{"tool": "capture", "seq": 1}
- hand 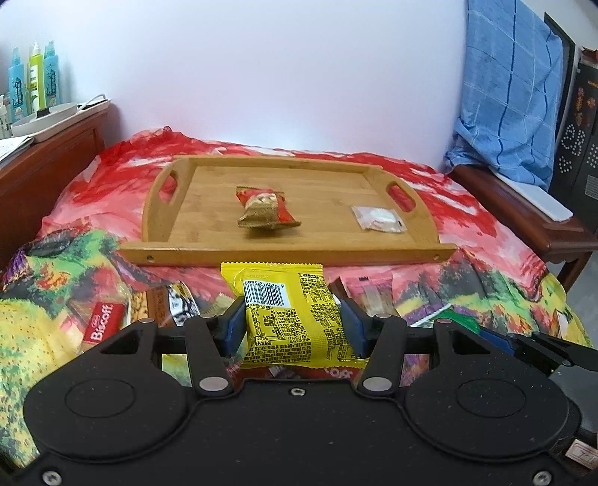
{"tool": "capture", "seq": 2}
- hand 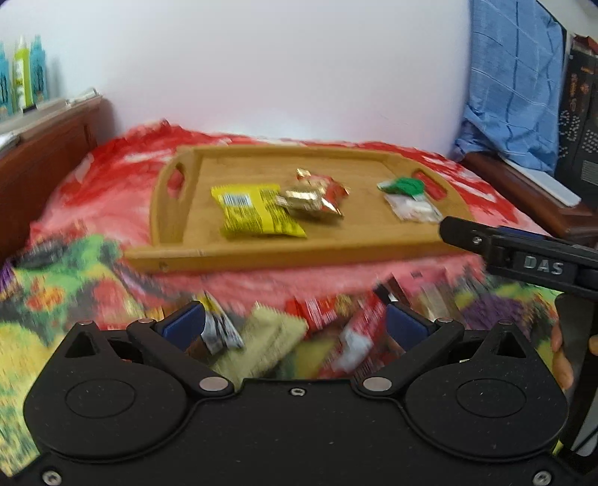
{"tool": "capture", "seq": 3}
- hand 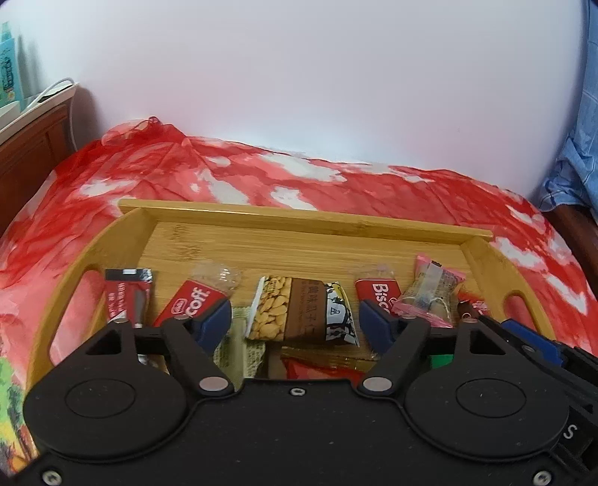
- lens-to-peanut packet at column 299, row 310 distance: 17 cm
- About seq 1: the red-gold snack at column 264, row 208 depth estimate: 30 cm
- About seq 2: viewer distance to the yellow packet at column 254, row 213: 26 cm
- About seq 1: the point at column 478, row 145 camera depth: 62 cm
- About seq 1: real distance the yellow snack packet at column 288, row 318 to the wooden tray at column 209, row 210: 25 cm
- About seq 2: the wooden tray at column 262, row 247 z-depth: 22 cm
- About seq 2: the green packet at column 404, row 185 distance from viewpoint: 33 cm
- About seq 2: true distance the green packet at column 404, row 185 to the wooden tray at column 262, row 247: 21 cm
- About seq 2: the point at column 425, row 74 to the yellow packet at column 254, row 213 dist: 65 cm
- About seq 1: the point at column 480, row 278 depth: 31 cm
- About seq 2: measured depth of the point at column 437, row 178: 36 cm
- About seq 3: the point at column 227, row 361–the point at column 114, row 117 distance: 50 cm
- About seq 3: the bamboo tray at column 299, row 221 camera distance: 24 cm
